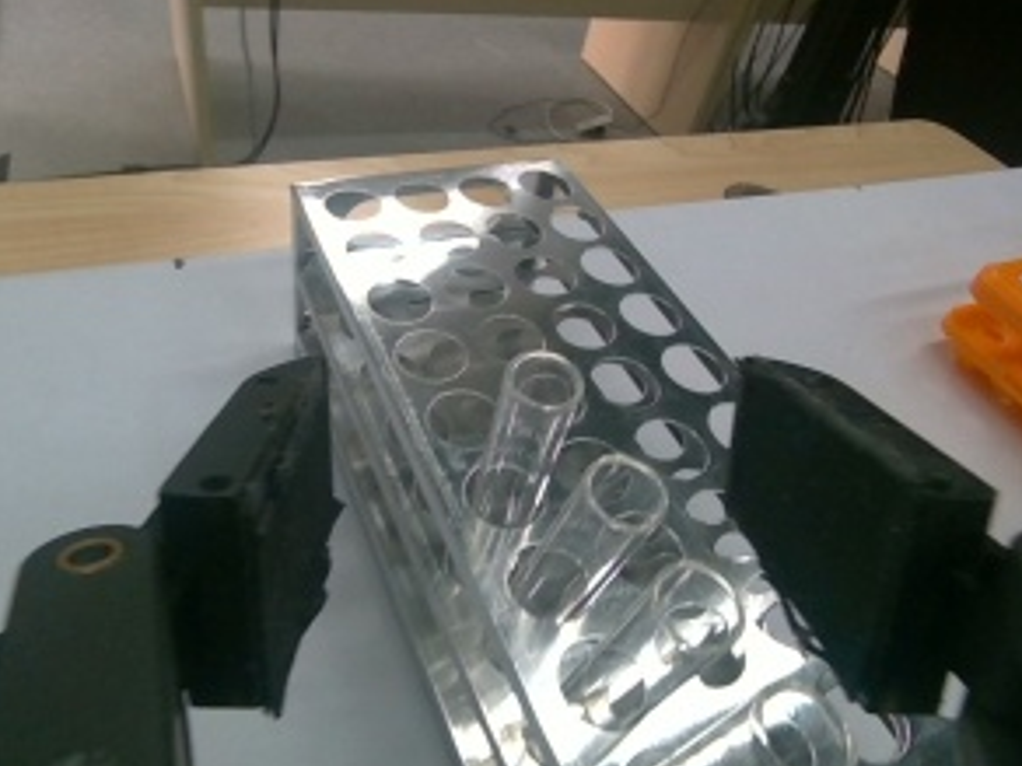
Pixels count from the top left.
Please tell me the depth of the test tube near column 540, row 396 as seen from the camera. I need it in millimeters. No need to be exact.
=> 197 mm
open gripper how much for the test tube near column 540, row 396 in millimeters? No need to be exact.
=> 17 mm
